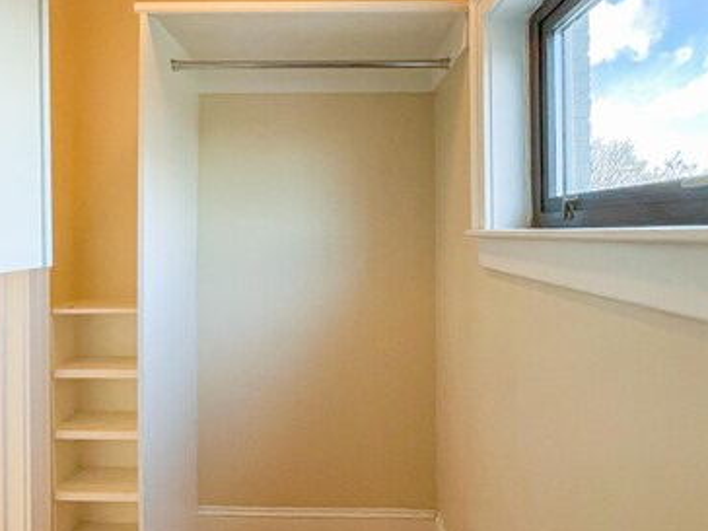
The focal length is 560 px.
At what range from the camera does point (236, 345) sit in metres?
2.40

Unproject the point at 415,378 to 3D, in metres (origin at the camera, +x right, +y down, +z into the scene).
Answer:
(0.26, 0.49, 2.44)

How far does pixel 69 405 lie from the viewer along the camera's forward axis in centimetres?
224

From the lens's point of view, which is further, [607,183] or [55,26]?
[55,26]

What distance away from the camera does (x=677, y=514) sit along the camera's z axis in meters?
0.74

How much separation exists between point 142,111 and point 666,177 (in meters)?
1.44

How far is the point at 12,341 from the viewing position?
1976mm

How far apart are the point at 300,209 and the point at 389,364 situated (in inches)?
30.5

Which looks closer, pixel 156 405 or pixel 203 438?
pixel 156 405

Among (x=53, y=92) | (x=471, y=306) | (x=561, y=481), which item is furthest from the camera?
(x=53, y=92)

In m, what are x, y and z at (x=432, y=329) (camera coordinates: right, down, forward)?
(0.33, 0.28, 2.44)

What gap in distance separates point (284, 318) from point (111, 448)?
924 millimetres

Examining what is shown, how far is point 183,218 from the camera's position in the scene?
7.04 feet

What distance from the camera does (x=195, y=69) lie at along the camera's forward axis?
197 cm

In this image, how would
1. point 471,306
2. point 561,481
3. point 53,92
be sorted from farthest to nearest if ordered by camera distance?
point 53,92 > point 471,306 > point 561,481

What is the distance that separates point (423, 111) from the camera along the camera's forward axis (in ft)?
7.87

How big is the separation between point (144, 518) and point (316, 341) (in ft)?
3.16

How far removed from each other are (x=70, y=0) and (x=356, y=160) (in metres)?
1.41

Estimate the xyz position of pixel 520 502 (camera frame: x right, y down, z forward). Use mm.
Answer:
(381, 551, 1333)

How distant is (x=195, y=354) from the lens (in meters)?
2.35

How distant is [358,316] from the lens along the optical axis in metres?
2.43

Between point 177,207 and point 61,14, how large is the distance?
1.01 metres
